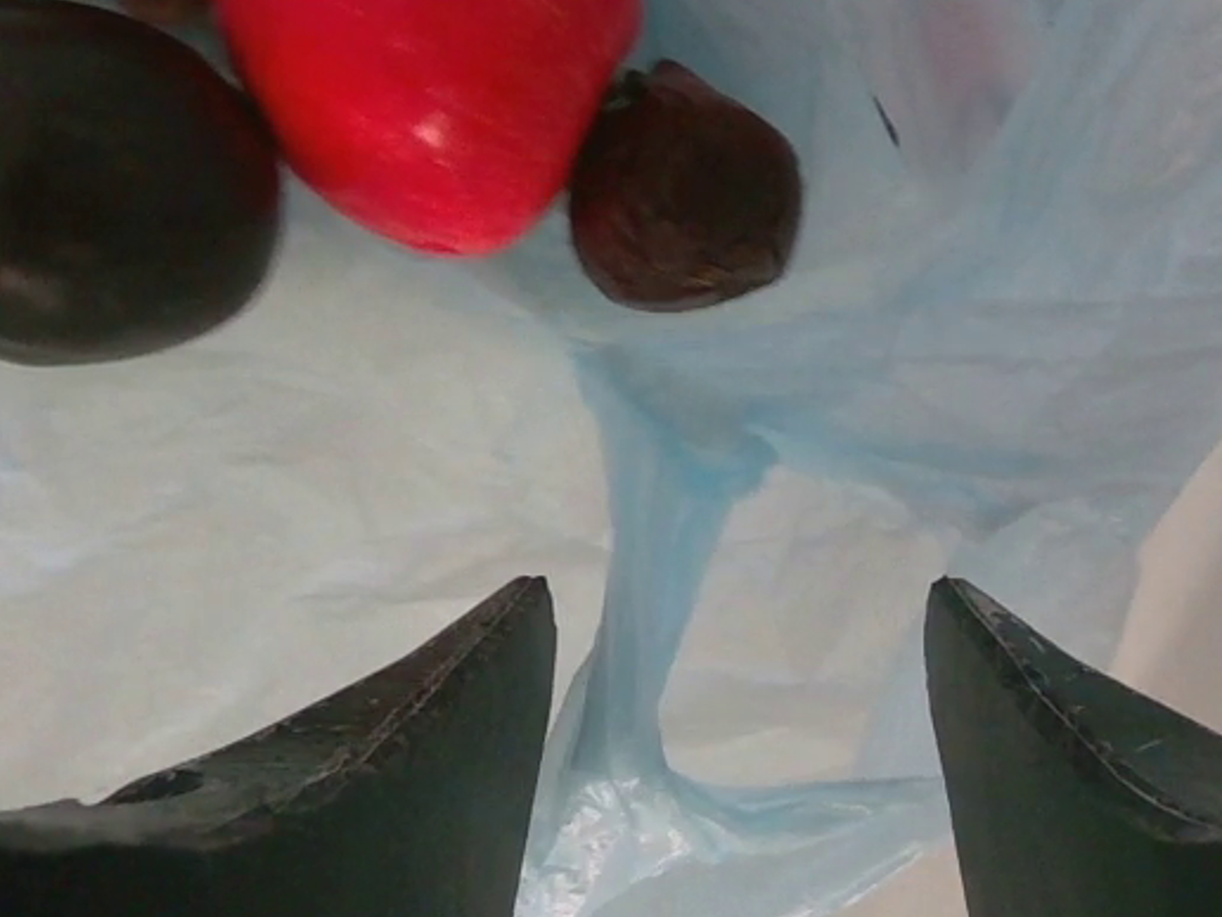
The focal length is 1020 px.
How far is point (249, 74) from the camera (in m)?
0.179
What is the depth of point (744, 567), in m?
0.305
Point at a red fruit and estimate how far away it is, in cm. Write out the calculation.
Position in the image: (429, 24)
Endpoints: (247, 81), (609, 81)
Span in pixels = 609 - 247 = 362 px
Actual span ≈ 6.4 cm
Depth = focal length · actual span / span in pixels = 1020 · 6.4 / 362 = 18.0 cm
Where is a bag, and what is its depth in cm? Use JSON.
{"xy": [74, 565], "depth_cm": 23.1}
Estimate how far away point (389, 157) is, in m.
0.181
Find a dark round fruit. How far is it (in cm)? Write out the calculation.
Position in the image: (67, 162)
Endpoints: (68, 1), (68, 363)
Span in pixels = 363 - 1 = 362 px
Actual span ≈ 5.9 cm
Depth = focal length · actual span / span in pixels = 1020 · 5.9 / 362 = 16.6 cm
